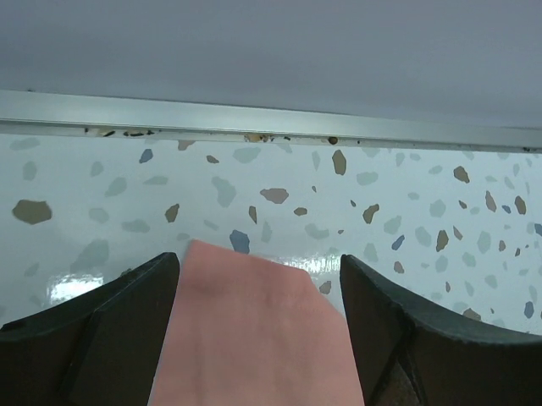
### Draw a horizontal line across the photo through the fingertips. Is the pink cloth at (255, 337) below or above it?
Below.

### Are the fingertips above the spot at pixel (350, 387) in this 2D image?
Yes.

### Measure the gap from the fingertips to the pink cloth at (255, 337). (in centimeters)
9.1 centimetres.

